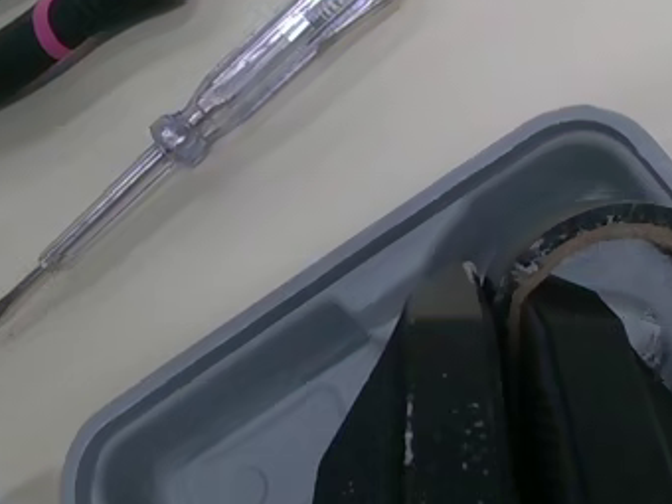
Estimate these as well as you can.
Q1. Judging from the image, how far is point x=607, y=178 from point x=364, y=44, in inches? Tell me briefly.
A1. approx 2.8 inches

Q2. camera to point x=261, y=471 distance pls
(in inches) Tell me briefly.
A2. About 5.6 inches from the camera.

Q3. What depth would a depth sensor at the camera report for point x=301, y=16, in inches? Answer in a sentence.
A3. Its depth is about 6.9 inches.

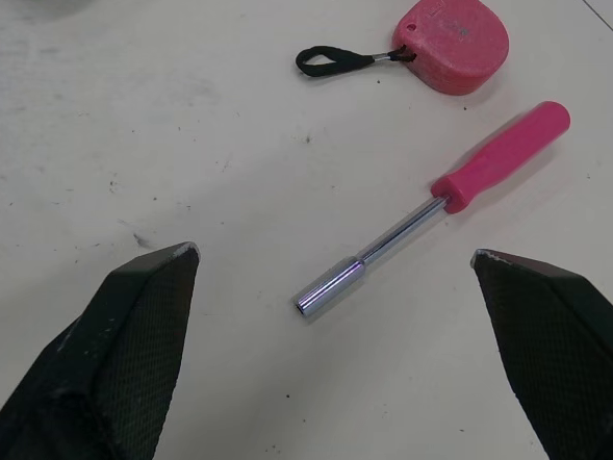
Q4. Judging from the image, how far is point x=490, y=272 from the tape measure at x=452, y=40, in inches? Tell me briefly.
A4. approx 6.8 inches

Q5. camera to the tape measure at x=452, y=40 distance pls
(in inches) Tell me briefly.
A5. About 8.6 inches from the camera.

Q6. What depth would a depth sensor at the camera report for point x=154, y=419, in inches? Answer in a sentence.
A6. Its depth is about 2.9 inches.

